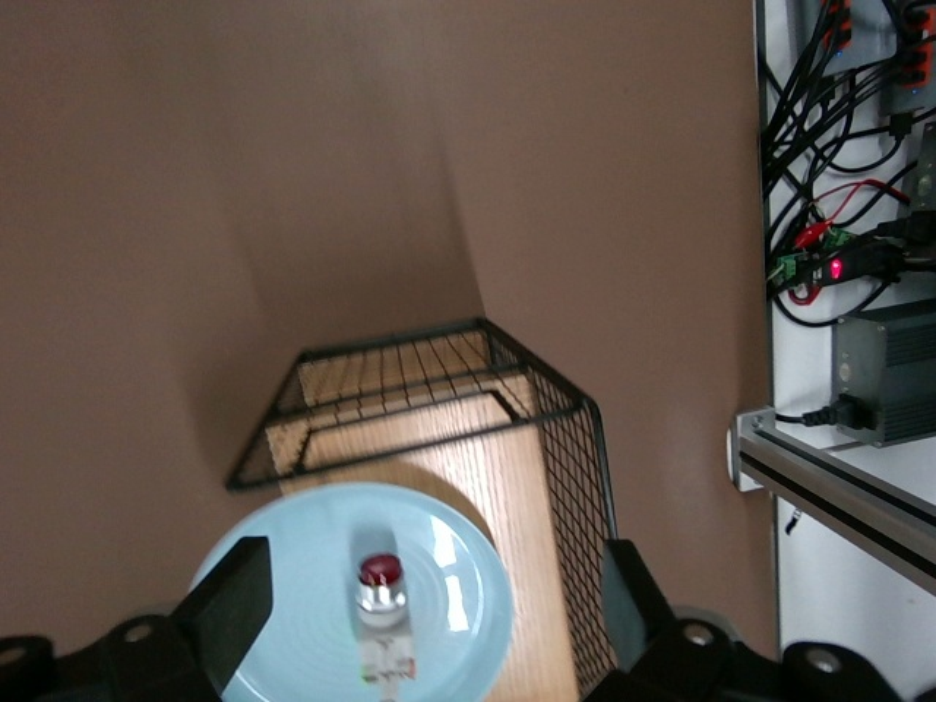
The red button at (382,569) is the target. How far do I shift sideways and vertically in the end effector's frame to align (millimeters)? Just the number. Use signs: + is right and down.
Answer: (-43, 76)
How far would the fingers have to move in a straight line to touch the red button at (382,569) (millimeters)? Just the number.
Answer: 182
